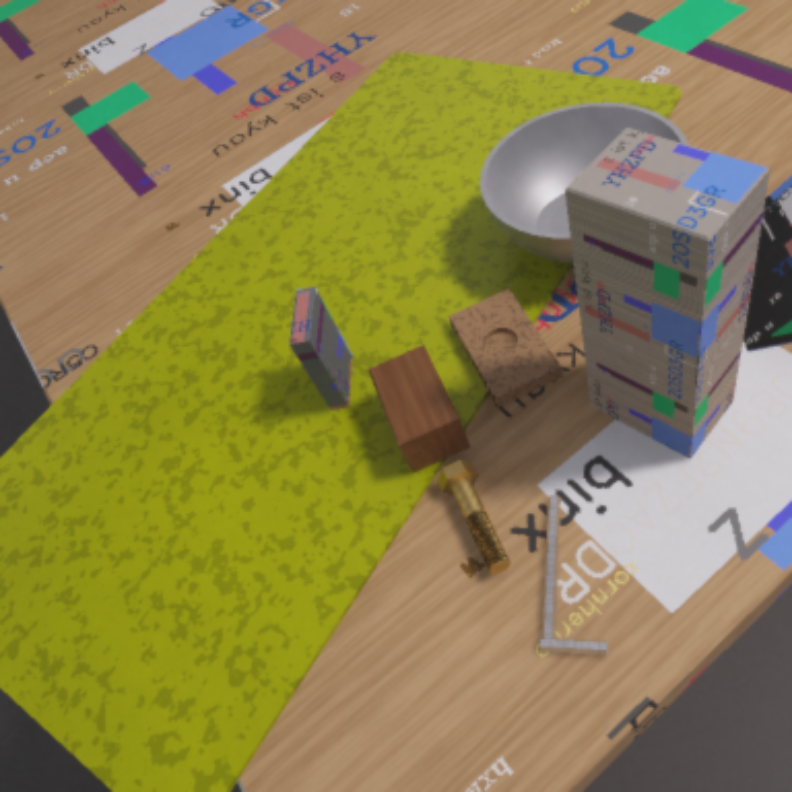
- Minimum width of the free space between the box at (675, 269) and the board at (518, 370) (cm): 2.0
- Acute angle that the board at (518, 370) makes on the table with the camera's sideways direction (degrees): 71
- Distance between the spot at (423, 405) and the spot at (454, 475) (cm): 3.5
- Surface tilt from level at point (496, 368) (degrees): 1
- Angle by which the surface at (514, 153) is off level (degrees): 74
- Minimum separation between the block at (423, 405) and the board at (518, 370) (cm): 1.9
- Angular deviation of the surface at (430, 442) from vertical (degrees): 1
